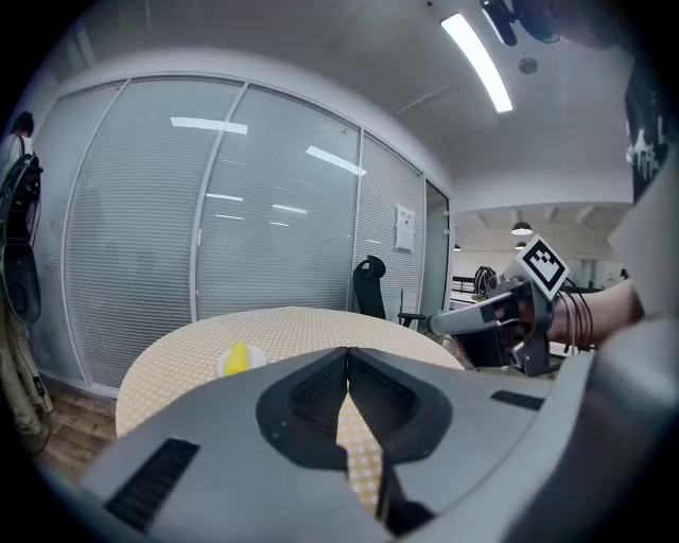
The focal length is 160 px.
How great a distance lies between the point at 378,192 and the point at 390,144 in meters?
0.658

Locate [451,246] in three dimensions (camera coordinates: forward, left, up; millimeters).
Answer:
(2337, -1826, 408)

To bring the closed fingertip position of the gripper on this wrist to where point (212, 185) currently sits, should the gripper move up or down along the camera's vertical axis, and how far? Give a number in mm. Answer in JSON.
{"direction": "up", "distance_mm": 554}

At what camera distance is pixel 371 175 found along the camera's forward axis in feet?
4.393

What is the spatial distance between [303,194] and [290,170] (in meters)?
0.195

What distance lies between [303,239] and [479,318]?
3.393ft

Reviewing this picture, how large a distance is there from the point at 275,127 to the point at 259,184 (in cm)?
46.9

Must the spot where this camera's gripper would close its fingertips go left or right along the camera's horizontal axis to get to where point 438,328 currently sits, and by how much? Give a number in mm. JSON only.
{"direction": "right", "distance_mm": 105}

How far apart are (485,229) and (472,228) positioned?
292mm

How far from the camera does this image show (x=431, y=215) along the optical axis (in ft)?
7.153

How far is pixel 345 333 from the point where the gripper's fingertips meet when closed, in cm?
55.2

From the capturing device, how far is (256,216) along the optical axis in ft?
2.883

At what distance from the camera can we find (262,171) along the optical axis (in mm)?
862

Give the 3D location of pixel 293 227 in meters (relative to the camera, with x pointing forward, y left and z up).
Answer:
(1.009, 0.315, 0.288)

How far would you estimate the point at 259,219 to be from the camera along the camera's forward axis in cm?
89.0

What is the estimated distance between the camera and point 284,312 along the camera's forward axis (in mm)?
833

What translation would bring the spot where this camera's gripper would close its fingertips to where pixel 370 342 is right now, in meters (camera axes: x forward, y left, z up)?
(0.445, -0.101, -0.208)

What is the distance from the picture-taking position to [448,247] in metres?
2.364

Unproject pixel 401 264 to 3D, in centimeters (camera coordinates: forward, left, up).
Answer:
(162.4, -63.5, 6.9)

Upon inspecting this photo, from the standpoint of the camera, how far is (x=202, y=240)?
722 mm

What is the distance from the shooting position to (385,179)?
4.724ft

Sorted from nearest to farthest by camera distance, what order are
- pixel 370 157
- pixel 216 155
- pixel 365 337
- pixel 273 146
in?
pixel 365 337
pixel 216 155
pixel 273 146
pixel 370 157

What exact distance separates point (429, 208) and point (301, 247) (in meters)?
2.074

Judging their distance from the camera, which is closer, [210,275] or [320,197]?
[210,275]

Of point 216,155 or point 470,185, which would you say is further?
point 470,185

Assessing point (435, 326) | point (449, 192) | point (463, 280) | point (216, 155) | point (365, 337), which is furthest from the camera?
point (463, 280)
